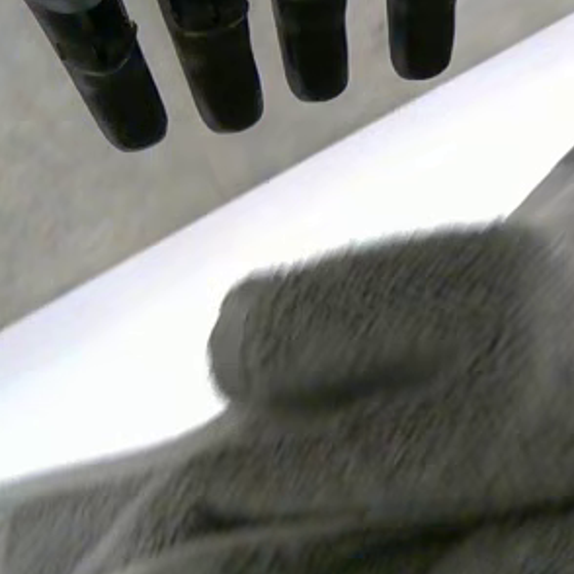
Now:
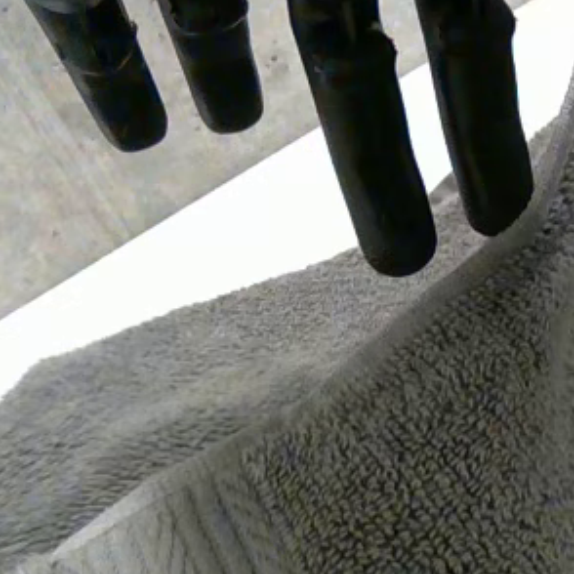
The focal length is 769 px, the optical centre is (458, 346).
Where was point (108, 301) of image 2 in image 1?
[225, 251]
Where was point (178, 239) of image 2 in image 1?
[287, 197]
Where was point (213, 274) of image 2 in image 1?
[331, 229]
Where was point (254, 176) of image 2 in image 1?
[357, 142]
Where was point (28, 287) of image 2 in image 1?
[142, 236]
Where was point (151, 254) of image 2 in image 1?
[261, 210]
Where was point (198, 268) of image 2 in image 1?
[314, 223]
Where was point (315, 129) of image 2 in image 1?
[414, 100]
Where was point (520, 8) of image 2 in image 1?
out of view
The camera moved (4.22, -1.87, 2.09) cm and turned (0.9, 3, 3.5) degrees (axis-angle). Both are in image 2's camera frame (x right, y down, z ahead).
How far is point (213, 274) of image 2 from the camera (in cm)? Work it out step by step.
Match in image 1: (331, 229)
Lens distortion: small
With the camera's turn undone = (331, 229) rotated by (-0.9, -3, -3.5) degrees = (283, 249)
Disparity in x = 283 - 213 = 70 px
Pixels from centre = 283 - 458 = -175 px
Depth = (focal length * move right - pixels from centre * move ahead) / disparity = (769 * 4.22 - (-175) * 2.09) / 70 = (3245.18 - (-365.75)) / 70 = 3610.93 / 70 = 51.6 cm
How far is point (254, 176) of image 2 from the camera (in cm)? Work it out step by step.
Match in image 1: (357, 142)
Lens distortion: small
With the camera's turn undone = (357, 142) rotated by (-0.9, -3, -3.5) degrees = (304, 161)
Disparity in x = 304 - 254 = 50 px
Pixels from centre = 304 - 458 = -154 px
Depth = (focal length * move right - pixels from centre * move ahead) / disparity = (769 * 4.22 - (-154) * 2.09) / 50 = (3245.18 - (-321.86)) / 50 = 3567.04 / 50 = 71.3 cm
